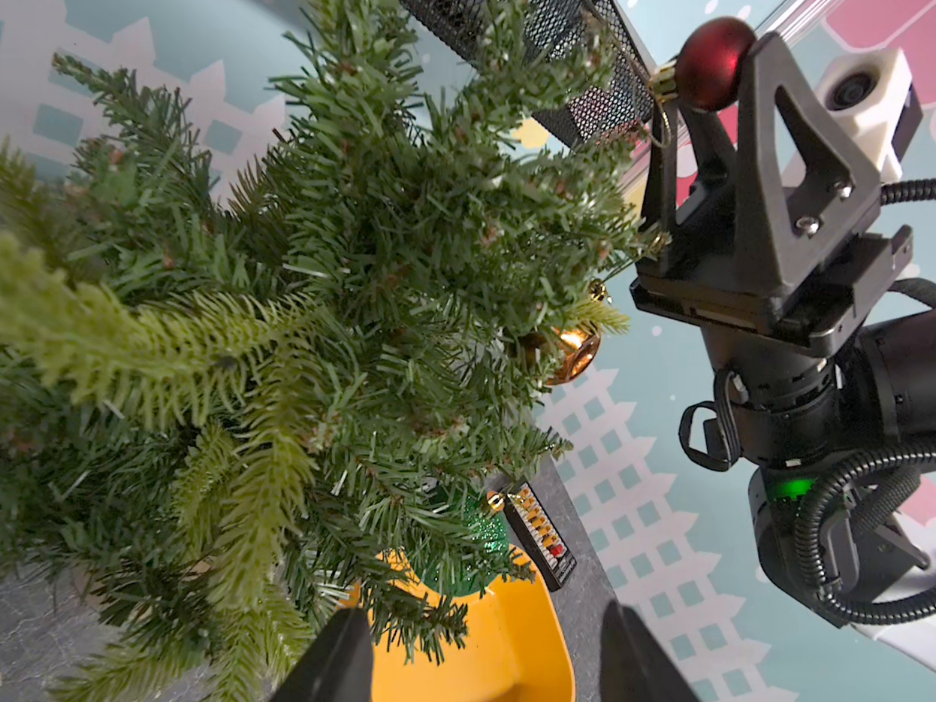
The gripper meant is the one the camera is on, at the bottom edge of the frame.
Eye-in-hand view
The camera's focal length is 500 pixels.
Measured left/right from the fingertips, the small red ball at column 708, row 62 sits 8.2 cm to the right.
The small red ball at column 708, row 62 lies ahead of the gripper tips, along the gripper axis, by 14.8 cm.
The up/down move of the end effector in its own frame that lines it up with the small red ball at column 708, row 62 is 10.6 cm up.
